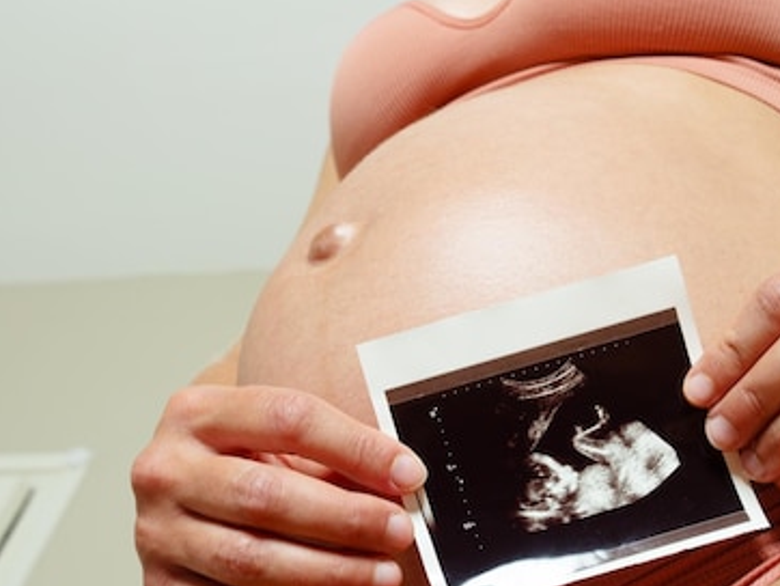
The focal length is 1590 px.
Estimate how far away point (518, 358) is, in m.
0.57
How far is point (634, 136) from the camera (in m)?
0.66
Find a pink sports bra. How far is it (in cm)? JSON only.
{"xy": [647, 9], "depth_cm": 74.3}
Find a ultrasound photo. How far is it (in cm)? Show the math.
Location: (554, 440)
Endpoints: (425, 462), (701, 414)
Span in the image = sqrt((701 - 425)^2 + (462 - 414)^2) = 280 px
Physical span: about 10.0 cm
Depth = focal length * physical span / span in the image = 1590 * 10.0 / 280 = 56.8 cm
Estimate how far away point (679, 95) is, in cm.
70.5
